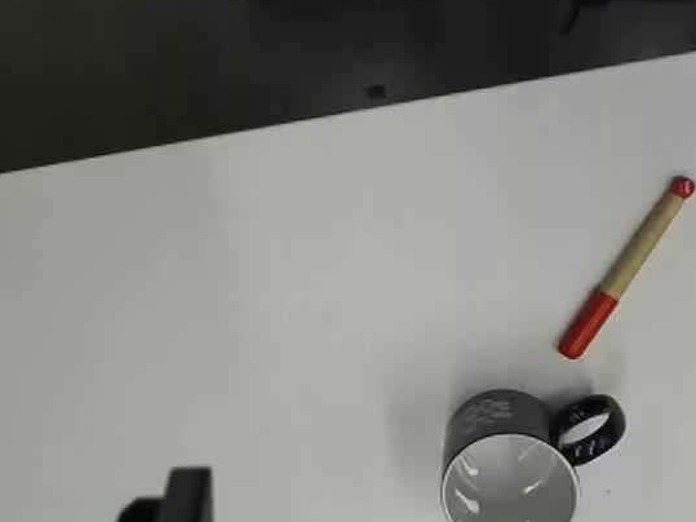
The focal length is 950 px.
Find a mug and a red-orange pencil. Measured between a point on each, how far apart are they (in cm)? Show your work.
Mug: at (511, 492), depth ~ 66.6 cm
Red-orange pencil: at (603, 301), depth ~ 64.3 cm
Difference across the image ~ 14.4 cm
Depth difference = 66.6 - 64.3 = 2.3 cm
Total distance = sqrt(difference across the image**2 + depth difference**2) = sqrt(14.4**2 + 2.3**2) = 14.6 cm
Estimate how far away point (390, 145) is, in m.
0.653
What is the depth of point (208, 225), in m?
0.695
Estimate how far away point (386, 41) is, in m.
1.423
